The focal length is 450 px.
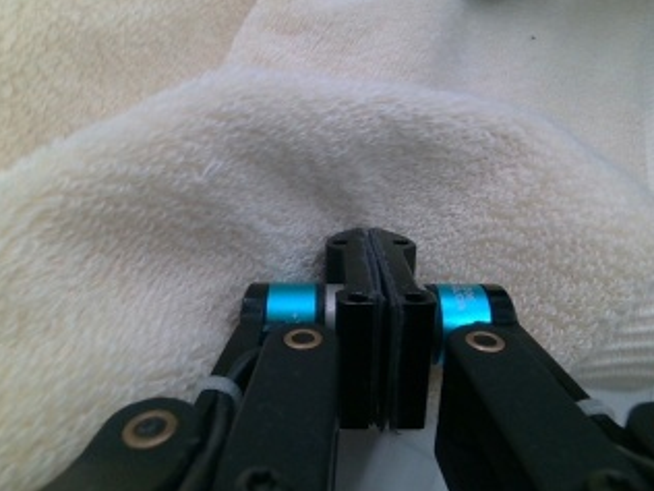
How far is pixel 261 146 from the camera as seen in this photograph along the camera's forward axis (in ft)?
0.31

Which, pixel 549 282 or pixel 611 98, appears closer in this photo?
pixel 549 282

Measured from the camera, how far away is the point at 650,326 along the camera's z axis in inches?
4.28

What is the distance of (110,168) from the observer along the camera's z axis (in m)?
0.08

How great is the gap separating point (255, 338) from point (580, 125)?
0.15 metres

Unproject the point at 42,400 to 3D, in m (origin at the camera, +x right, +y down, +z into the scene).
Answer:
(-0.048, 0.026, 0.075)

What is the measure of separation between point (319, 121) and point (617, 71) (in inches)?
6.18

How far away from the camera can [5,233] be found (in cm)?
7.7

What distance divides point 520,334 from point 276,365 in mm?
43

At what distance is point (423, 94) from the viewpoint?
0.341ft

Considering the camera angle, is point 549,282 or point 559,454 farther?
point 549,282

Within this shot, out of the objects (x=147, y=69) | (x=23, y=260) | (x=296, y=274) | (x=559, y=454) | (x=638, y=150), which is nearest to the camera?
(x=559, y=454)

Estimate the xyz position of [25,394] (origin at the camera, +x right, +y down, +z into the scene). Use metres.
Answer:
(-0.051, 0.025, 0.075)

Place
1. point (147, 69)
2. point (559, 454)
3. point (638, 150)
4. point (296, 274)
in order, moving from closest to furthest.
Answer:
point (559, 454) → point (296, 274) → point (147, 69) → point (638, 150)

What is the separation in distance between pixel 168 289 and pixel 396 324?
4.5 cm

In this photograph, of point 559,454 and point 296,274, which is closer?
point 559,454

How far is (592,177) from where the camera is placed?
4.45 inches

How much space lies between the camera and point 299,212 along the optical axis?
0.10 meters

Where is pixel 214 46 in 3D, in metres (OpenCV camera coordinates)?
(-0.037, -0.065, 0.146)

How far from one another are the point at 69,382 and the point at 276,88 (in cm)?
6.8

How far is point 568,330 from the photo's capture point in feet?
0.35

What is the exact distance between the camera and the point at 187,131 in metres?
0.09

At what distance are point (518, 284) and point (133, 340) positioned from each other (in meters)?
0.09
